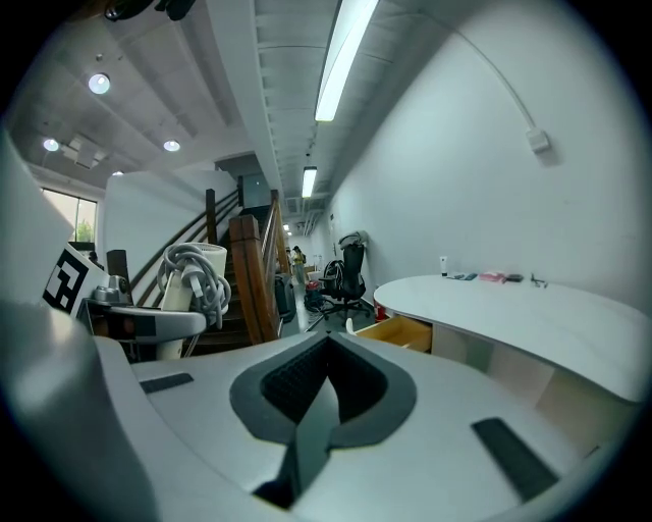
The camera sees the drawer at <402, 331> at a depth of 26.9 in.
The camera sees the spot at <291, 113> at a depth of 49.4 in.
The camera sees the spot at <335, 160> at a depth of 89.7 in.
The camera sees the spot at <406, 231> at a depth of 46.5 in.
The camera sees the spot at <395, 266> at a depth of 55.3 in.
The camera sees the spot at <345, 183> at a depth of 88.6 in.
